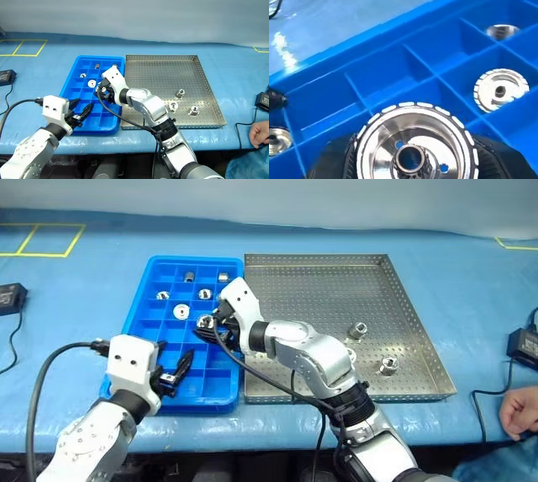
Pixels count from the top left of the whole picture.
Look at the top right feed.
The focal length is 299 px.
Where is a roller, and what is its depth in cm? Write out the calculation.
Pixel: (414, 165)
Endpoints: (357, 171), (477, 160)
Apparent size = sqrt((477 - 357)^2 + (171 - 160)^2) = 121 px
Actual size ≈ 3.5 cm
Distance from the camera = focal length * actual size / apparent size = 299 * 3.5 / 121 = 8.6 cm
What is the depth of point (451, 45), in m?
0.262
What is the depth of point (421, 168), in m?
0.087
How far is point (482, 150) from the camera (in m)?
0.087
